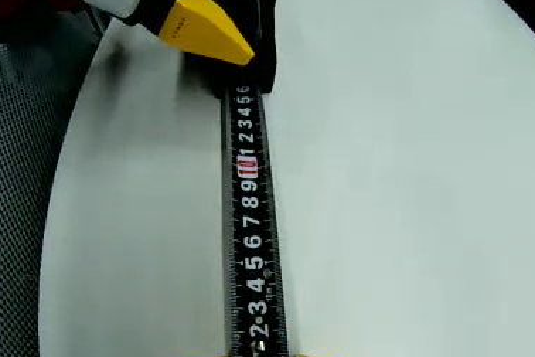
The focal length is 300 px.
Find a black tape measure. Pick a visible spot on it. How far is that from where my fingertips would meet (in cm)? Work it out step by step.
Where the fingertips would meet: pixel (271, 344), depth: about 12.5 cm
Black tape measure: pixel (256, 329), depth: about 11.0 cm
Ahead = object depth - fingertip depth = 11.0 - 12.5 = -1.5 cm
Right of the fingertips: about -0.6 cm
Down from the fingertips: about -1.5 cm
Straight-line distance = sqrt(ahead^2 + right^2 + down^2) = sqrt((-1.5)^2 + (-0.6)^2 + (-1.5)^2) = 2.2 cm
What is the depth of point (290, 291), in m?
0.138
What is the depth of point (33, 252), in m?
0.166
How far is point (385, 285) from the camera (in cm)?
13.7
